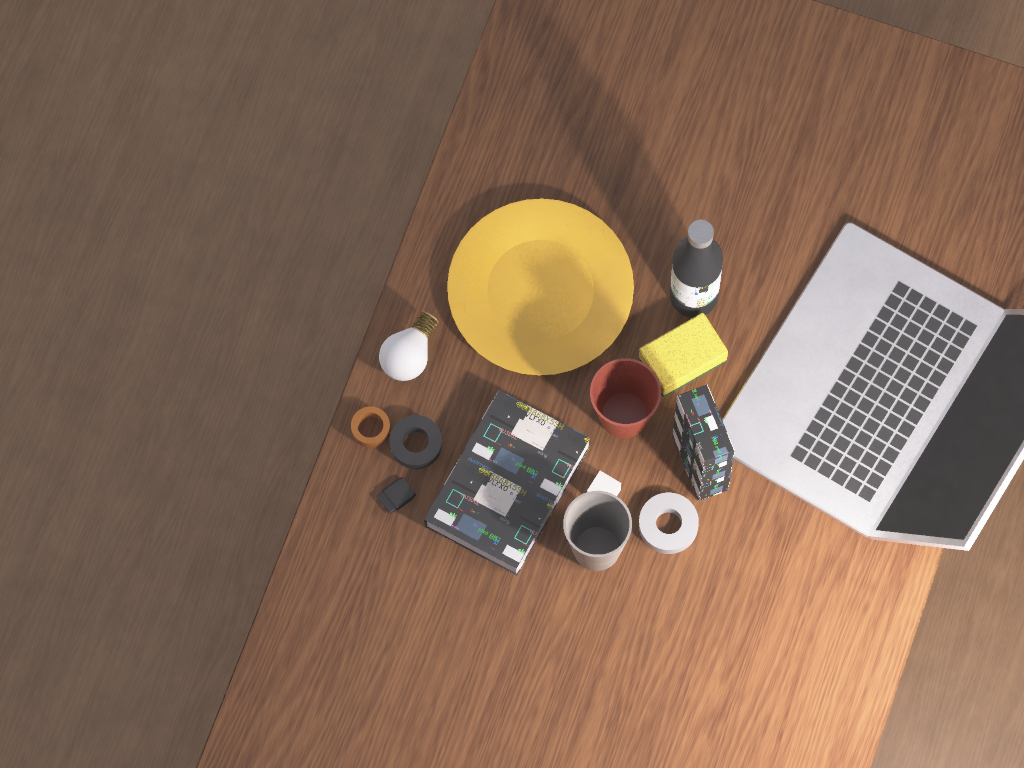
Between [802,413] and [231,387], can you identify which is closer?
[802,413]

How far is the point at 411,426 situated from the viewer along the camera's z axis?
420.5 centimetres

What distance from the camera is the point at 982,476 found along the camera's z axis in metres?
4.043

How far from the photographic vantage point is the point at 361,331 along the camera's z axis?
4.927m

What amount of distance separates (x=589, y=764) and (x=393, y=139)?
4.091ft

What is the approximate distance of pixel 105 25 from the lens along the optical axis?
5.072m

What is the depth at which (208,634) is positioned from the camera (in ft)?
15.748

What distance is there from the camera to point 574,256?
14.050 feet

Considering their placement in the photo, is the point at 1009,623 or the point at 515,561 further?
the point at 1009,623

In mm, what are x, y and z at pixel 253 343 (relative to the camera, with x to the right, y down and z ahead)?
(-368, -58, 4924)

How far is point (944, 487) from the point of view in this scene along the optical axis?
13.430 feet

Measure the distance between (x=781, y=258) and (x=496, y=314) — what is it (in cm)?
36.0

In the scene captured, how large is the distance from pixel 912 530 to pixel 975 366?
249 millimetres

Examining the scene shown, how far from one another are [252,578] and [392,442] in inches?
27.15

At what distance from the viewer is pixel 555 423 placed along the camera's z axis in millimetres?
4186

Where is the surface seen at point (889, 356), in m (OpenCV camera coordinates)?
(0.462, -0.034, 4.228)
